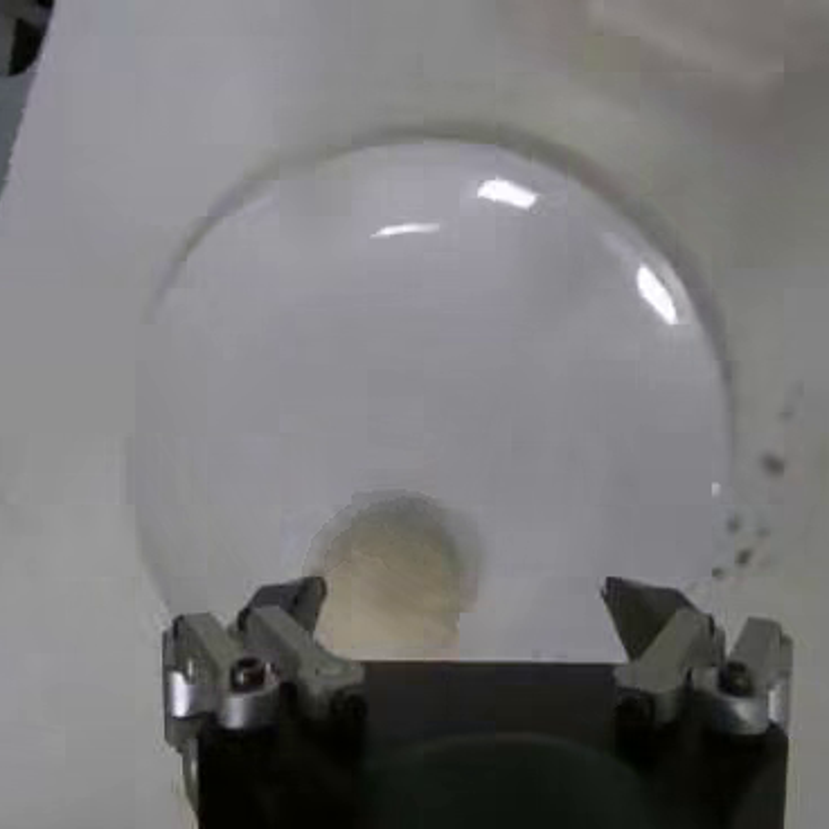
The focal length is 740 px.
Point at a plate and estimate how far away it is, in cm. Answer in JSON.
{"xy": [447, 359], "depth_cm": 39.3}
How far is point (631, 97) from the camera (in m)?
0.401
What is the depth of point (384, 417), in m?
0.391
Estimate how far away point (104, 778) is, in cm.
38.8
